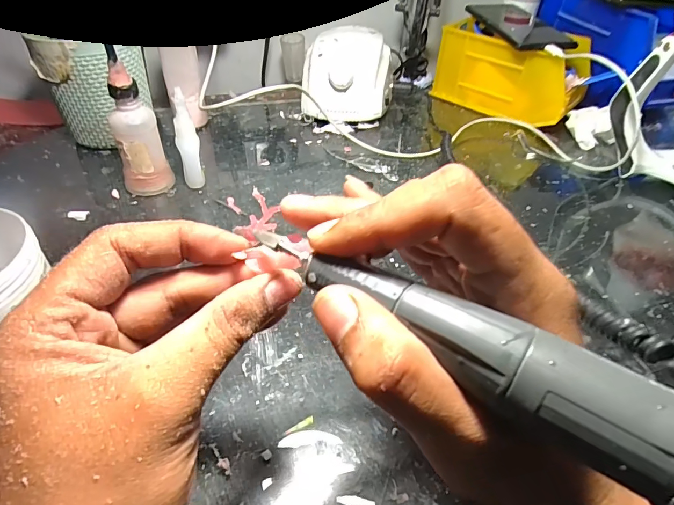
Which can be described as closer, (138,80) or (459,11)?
(138,80)

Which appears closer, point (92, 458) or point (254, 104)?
point (92, 458)

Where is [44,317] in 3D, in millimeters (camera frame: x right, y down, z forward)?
(-91, 20, 129)

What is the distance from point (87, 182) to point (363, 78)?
12.14 inches

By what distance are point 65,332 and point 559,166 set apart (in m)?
0.475

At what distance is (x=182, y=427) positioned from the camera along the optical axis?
5.11 inches

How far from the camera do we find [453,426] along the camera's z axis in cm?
11.5

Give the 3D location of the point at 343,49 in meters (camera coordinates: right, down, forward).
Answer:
(0.007, -0.235, 0.487)

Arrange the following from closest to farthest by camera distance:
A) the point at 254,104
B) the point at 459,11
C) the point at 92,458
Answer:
the point at 92,458 < the point at 254,104 < the point at 459,11

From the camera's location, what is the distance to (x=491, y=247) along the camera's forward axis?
0.119m

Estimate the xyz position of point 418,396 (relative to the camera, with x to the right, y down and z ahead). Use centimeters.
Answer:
(2.2, 3.8, 11.1)

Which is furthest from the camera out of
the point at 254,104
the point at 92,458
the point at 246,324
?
the point at 254,104

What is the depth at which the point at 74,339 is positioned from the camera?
0.441 feet

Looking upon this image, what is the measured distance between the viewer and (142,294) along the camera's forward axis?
0.156m

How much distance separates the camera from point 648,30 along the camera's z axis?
18.60 inches

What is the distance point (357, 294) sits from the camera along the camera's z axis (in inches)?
4.98

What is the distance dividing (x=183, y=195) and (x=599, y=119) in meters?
0.460

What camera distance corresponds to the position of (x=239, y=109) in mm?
523

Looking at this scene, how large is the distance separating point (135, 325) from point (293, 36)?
0.474 meters

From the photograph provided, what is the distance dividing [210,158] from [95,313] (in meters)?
0.326

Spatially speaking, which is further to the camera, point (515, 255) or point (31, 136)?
point (31, 136)

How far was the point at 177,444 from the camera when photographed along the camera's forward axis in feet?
0.424

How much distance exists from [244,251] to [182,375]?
0.170ft
